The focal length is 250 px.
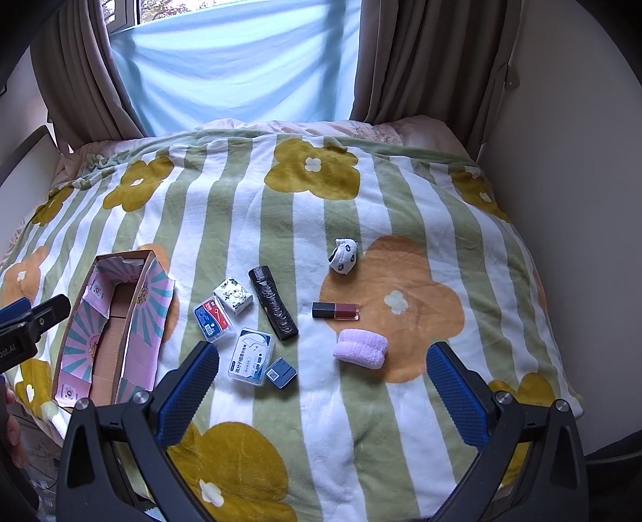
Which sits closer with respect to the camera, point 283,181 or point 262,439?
point 262,439

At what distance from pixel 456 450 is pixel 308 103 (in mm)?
1269

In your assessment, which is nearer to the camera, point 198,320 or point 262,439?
point 262,439

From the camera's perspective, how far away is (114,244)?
47.9 centimetres

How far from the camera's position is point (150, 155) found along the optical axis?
650 millimetres

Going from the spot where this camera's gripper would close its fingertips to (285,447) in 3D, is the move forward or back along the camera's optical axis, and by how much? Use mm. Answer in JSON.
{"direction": "forward", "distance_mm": 148}

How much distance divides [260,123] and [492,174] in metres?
0.886

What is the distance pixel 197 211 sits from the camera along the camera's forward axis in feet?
1.768

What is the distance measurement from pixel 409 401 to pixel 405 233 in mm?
331

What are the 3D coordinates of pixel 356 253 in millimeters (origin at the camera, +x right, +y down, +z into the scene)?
(69, -36, 481)

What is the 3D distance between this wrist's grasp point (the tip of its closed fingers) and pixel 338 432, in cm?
25.7

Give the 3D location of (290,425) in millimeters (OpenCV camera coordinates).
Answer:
(-45, 223, 306)

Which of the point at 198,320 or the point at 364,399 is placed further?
the point at 198,320

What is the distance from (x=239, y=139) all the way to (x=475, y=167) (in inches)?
32.08

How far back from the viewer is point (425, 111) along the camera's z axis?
0.812m

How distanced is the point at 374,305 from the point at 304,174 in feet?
1.221

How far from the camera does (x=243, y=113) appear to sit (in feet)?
3.041

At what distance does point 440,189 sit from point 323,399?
1.842ft

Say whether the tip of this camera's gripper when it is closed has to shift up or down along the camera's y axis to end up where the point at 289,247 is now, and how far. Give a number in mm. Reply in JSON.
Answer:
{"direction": "up", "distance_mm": 88}

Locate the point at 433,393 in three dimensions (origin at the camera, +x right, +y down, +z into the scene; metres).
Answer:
(0.187, 0.202, 0.342)

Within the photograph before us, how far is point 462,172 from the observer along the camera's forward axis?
2.247 feet

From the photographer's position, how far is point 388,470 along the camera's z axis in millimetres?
255

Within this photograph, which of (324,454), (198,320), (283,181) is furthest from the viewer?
(283,181)

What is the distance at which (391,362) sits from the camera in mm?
385

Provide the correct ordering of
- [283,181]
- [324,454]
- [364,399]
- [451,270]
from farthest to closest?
[283,181], [451,270], [364,399], [324,454]

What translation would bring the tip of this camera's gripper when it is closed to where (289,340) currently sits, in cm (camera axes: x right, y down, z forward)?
(-5.7, 8.3, 28.6)

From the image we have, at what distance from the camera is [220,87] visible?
0.824 metres
